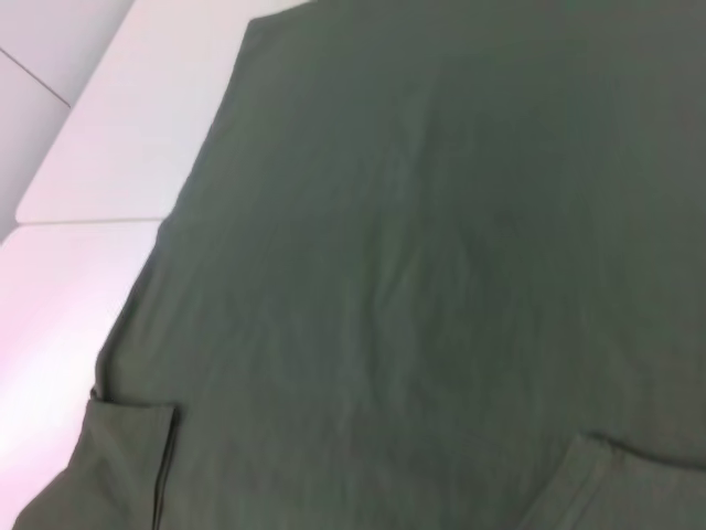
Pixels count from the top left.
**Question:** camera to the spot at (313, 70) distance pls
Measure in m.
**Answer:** The range from the camera to the spot at (313, 70) is 0.61 m.

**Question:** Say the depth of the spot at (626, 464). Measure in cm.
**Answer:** The spot at (626, 464) sits 30 cm from the camera.

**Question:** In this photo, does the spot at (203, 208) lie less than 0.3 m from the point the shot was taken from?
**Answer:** no

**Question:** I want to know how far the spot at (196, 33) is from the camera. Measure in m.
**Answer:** Measured from the camera, the spot at (196, 33) is 0.77 m away.

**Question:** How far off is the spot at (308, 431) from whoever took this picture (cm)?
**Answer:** The distance between the lens and the spot at (308, 431) is 41 cm.

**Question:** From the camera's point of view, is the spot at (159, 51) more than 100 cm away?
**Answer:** no

